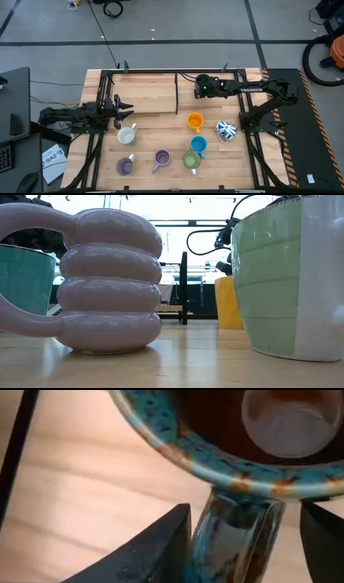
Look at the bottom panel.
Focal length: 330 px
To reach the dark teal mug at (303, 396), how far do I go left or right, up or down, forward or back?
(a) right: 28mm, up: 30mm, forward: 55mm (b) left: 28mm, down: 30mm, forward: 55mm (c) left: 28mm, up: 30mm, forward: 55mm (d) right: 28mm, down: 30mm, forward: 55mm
a

